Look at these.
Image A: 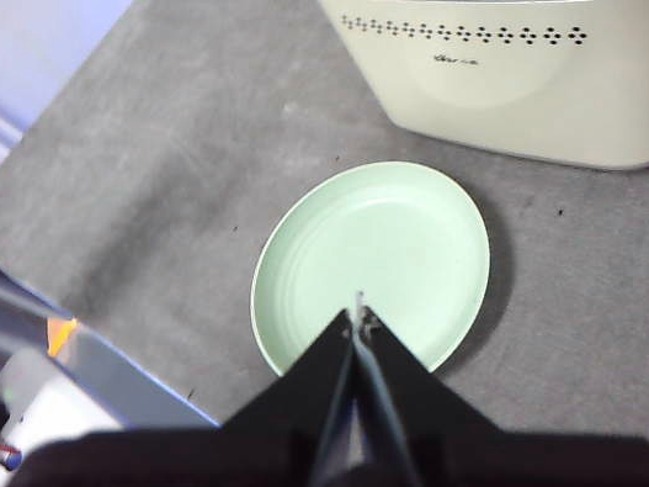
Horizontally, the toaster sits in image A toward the right.
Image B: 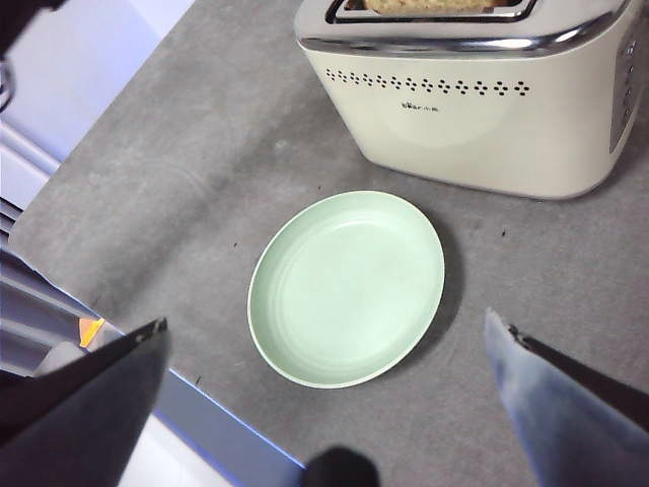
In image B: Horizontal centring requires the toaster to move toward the left.
